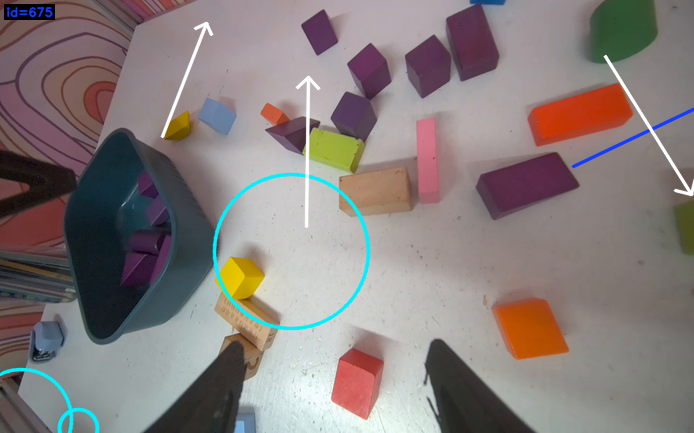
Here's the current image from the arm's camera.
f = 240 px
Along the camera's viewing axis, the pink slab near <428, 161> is 8 inches out.
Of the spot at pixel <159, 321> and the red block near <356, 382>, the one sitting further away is the spot at pixel <159, 321>.
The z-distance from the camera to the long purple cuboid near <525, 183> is 7 inches.
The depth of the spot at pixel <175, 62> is 17 inches.
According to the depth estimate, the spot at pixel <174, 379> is 11 inches from the camera.
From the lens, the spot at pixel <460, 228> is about 8 inches away.
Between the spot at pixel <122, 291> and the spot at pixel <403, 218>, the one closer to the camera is the spot at pixel <403, 218>.
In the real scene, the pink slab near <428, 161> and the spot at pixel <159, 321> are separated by 13 inches, point to point.
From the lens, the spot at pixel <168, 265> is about 9 inches away.
